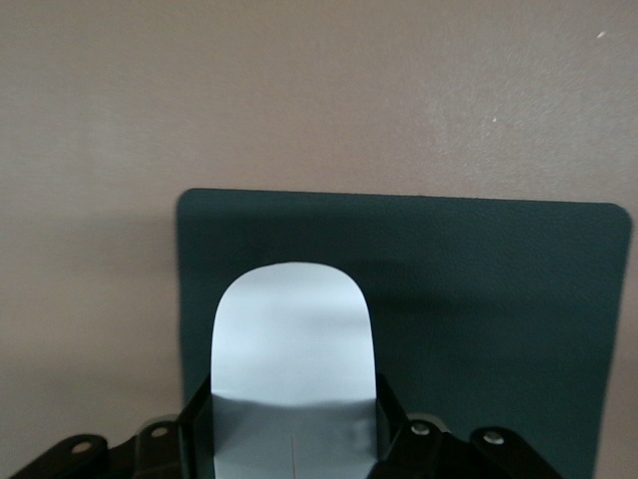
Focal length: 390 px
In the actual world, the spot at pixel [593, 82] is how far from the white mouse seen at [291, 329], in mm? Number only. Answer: 157
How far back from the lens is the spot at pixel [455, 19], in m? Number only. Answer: 0.159
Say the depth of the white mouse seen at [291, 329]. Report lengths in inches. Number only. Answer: 5.5
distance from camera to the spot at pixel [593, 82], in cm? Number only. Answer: 15.6
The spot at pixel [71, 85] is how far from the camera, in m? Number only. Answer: 0.187
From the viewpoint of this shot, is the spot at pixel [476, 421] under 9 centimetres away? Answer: No.
